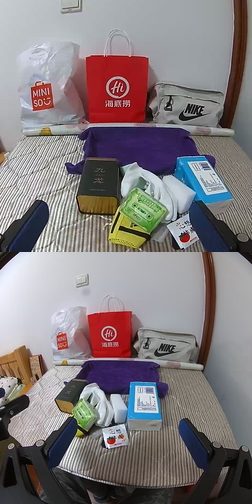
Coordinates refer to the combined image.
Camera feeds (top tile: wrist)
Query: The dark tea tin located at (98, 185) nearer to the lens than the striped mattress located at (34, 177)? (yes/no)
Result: Yes
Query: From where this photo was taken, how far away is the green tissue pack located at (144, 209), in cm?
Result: Depth: 26 cm.
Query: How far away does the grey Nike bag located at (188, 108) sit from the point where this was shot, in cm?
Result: The grey Nike bag located at (188, 108) sits about 65 cm away.
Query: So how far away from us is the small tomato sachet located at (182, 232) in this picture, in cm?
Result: Close to 27 cm.
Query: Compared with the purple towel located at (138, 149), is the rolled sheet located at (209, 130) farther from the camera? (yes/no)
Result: Yes
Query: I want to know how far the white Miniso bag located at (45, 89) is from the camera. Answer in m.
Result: Close to 0.53 m.
